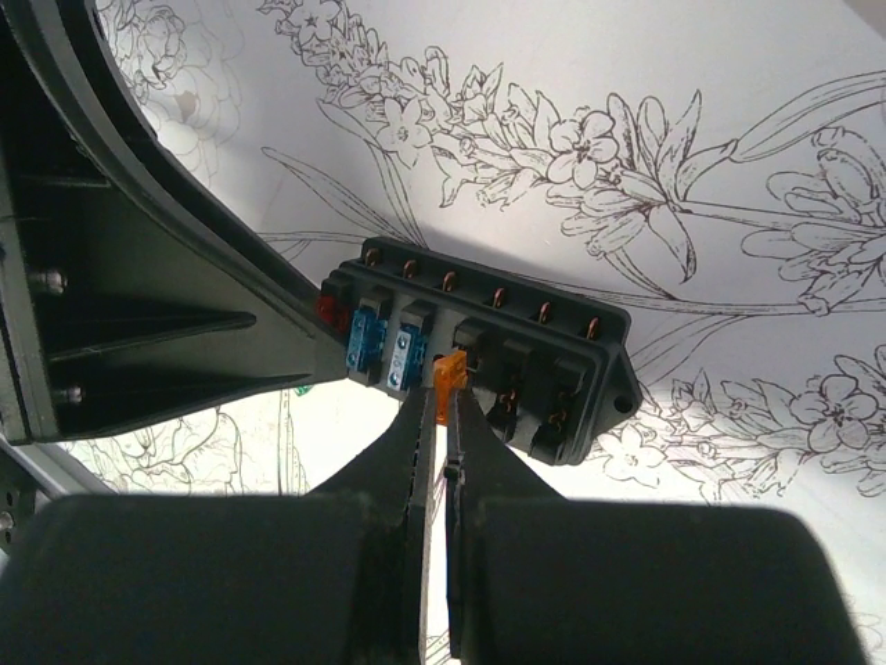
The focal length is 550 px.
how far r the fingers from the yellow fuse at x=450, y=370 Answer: 11 millimeters
